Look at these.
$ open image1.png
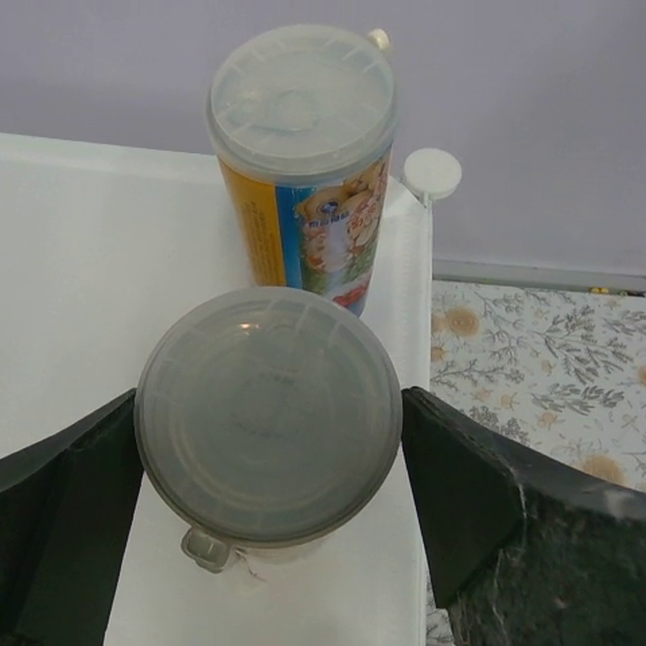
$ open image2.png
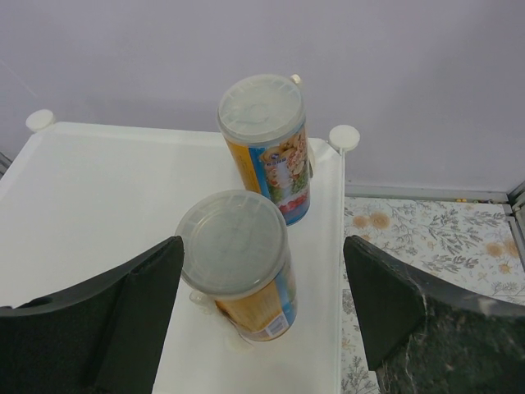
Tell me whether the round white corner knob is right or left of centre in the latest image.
Left.
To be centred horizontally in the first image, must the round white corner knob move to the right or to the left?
Left.
